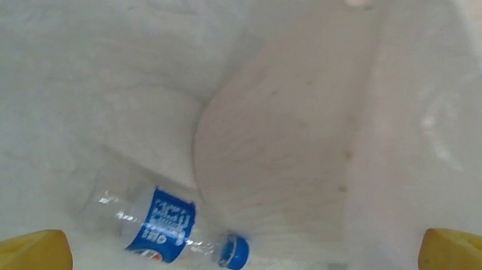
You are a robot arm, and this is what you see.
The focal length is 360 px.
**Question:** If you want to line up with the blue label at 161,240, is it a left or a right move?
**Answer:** left

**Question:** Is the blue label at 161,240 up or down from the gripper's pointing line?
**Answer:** down

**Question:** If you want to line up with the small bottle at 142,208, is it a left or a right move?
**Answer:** left

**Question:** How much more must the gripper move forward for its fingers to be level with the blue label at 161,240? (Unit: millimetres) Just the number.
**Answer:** 148

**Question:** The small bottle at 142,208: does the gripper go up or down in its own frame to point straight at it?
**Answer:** down

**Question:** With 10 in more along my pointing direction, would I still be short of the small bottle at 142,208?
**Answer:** No.

